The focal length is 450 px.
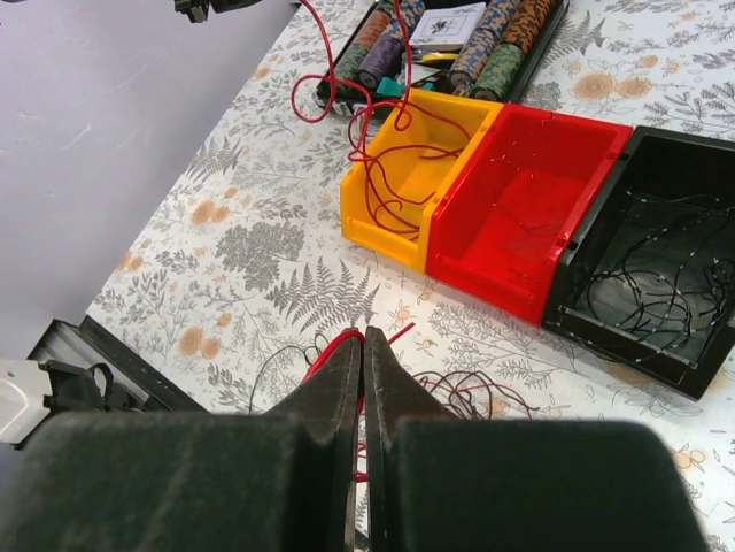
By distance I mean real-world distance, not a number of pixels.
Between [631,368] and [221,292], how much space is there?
0.48 metres

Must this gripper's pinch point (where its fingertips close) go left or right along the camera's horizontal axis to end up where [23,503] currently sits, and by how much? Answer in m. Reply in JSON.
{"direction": "left", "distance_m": 0.022}

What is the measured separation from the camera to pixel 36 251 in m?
0.69

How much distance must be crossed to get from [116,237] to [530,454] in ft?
2.89

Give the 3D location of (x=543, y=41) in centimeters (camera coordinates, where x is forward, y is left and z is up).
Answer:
(52.5, -20.7, 28.1)

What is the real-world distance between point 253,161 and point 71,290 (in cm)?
37.8

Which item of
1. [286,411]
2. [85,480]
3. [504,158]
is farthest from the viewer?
[504,158]

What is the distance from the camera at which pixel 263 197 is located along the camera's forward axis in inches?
26.01

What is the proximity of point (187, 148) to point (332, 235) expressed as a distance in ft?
1.45

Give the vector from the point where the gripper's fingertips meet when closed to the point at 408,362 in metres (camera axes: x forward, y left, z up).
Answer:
(0.299, -0.041, -0.062)

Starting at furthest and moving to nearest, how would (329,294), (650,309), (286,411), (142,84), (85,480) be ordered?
(142,84)
(329,294)
(650,309)
(286,411)
(85,480)

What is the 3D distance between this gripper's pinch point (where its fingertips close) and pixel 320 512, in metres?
0.10

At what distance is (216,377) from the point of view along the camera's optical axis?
1.791 ft

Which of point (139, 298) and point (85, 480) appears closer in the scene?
point (85, 480)

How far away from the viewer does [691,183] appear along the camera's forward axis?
0.37m

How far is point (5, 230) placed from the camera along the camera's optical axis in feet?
2.14

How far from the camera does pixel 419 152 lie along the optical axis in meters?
0.55

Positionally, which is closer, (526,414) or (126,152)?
(526,414)

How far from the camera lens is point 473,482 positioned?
3.1 cm

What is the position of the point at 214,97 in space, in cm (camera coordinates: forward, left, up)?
(85.0, 29.2, 34.8)

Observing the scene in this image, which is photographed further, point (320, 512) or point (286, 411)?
point (286, 411)

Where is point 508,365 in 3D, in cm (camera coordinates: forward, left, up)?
(40.7, -12.7, -7.6)

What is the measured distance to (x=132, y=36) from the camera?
0.71 metres

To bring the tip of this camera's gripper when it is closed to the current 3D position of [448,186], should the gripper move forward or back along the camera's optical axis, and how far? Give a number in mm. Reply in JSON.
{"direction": "forward", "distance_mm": 276}

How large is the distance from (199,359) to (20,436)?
0.642 ft

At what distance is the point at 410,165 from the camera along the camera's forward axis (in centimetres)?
54.7

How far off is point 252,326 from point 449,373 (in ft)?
0.85
